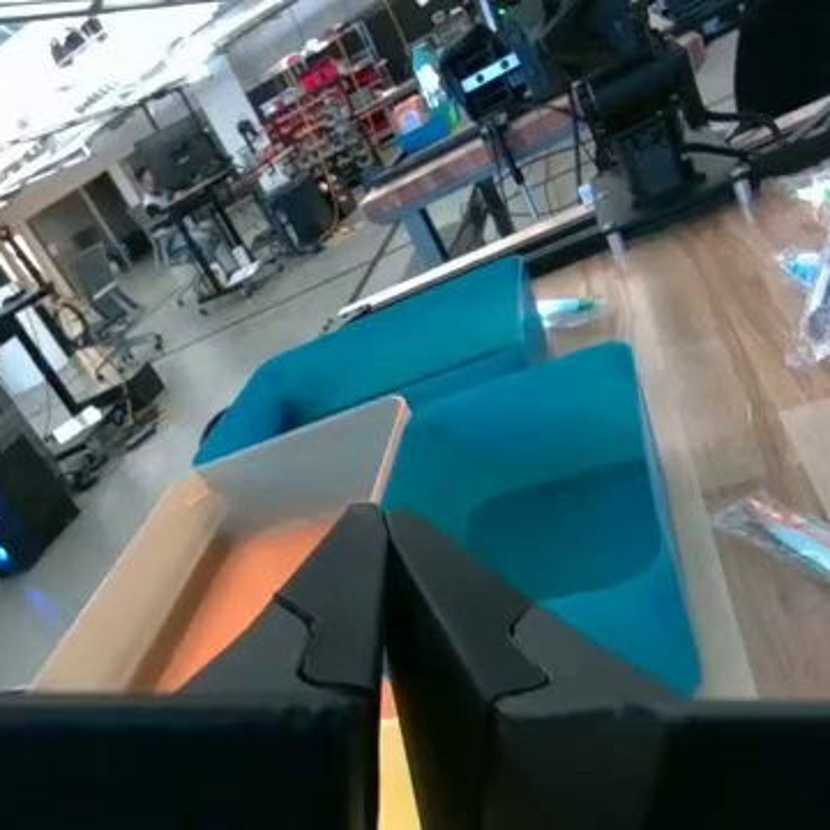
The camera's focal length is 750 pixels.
How far laterally do the gripper fingers have to travel to be aligned with the blue bin near (526, 462)? 10.4 centimetres right.
From this vantage point, how far off is the blue bin near (526, 462)? Roughly 42.2 centimetres.
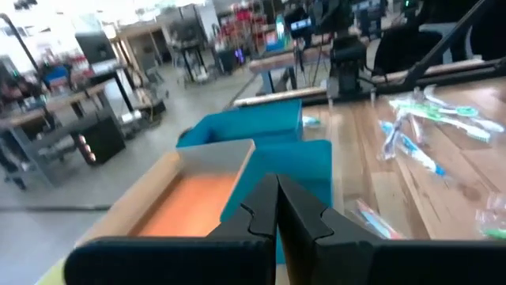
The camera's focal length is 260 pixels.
How far laterally do the gripper fingers have to travel to be aligned with the toothbrush near (409, 149)? 24.5 centimetres right.
From this vantage point, how far off is the toothbrush near (409, 149)? Roughly 42.0 centimetres.
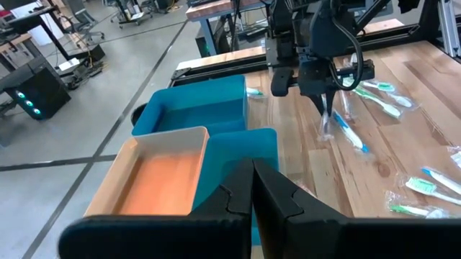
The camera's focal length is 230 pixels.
How far laterally do the gripper fingers have to travel to be aligned with the toothbrush near (428, 171)? 28.5 centimetres right.
From this vantage point, how far off is the toothbrush near (428, 171)? Roughly 34.8 centimetres.
